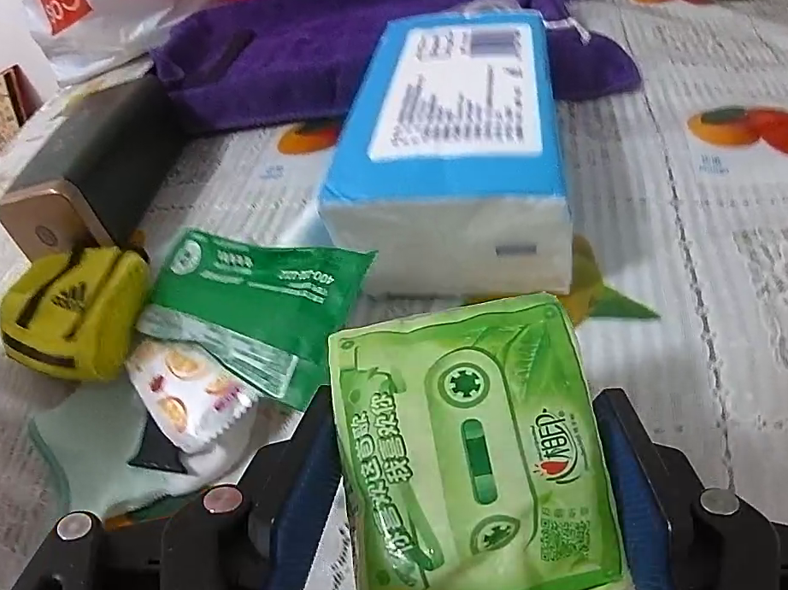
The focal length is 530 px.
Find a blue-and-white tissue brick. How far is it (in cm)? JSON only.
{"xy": [452, 162], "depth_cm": 18.4}
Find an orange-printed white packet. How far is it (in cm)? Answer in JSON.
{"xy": [187, 397], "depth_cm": 17.1}
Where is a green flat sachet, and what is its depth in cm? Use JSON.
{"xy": [251, 299], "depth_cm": 17.8}
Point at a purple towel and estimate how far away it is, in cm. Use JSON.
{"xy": [324, 43], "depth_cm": 40.6}
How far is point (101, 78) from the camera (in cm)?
47.3
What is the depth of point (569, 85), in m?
0.308
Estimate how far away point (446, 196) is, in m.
0.175
